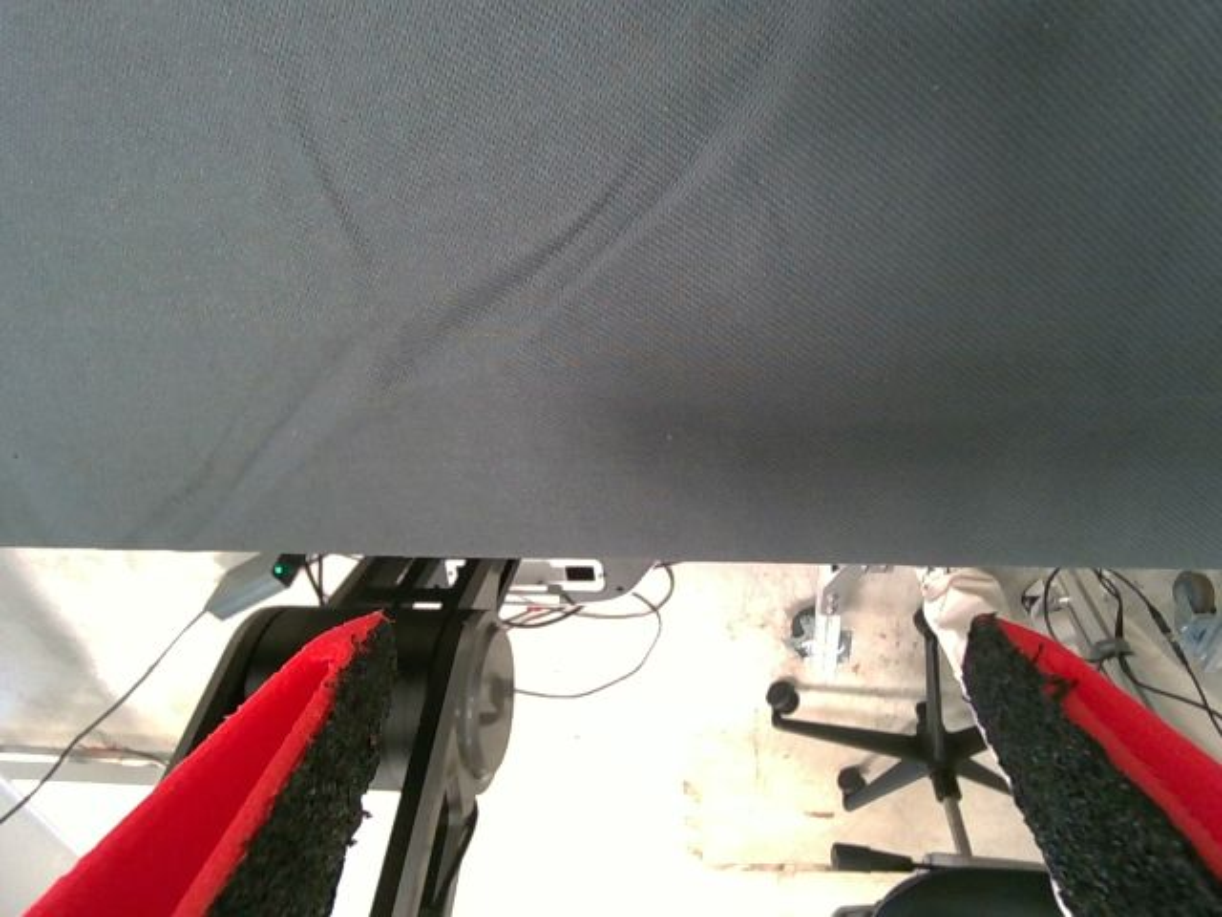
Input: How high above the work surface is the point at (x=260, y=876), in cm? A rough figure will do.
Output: 10 centimetres.
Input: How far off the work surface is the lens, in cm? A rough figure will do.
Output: 13 centimetres.
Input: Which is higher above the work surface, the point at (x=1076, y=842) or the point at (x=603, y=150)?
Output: The point at (x=1076, y=842).
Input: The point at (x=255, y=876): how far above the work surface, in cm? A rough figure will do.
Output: 10 centimetres.
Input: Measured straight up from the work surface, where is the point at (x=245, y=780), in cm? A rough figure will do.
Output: 10 centimetres.
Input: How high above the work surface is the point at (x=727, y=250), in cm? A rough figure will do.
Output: 0 centimetres.
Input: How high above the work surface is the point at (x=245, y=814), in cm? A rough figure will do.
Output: 10 centimetres.
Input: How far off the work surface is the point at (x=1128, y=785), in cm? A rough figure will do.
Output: 9 centimetres.
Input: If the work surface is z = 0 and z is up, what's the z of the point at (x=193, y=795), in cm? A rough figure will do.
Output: 10 centimetres.
